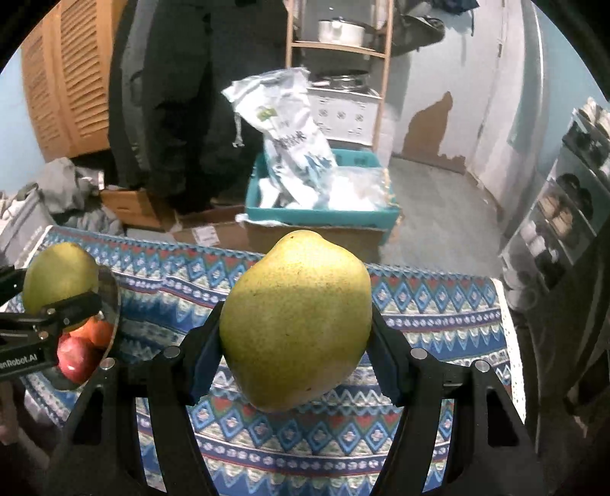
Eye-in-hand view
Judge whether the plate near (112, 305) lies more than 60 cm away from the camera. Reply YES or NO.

NO

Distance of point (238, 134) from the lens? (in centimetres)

About 46.6 cm from the camera.

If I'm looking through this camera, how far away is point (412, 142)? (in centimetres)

The camera is 136.2 cm from point (412, 142).

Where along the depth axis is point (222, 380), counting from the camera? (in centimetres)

It's about 25.4 cm away.

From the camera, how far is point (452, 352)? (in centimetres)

Around 27.2 cm.

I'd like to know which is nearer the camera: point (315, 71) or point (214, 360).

Closer: point (214, 360)

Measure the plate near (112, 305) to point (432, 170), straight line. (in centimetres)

They're about 179.7 cm apart.

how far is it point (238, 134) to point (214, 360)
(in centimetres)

It's about 48.9 cm.

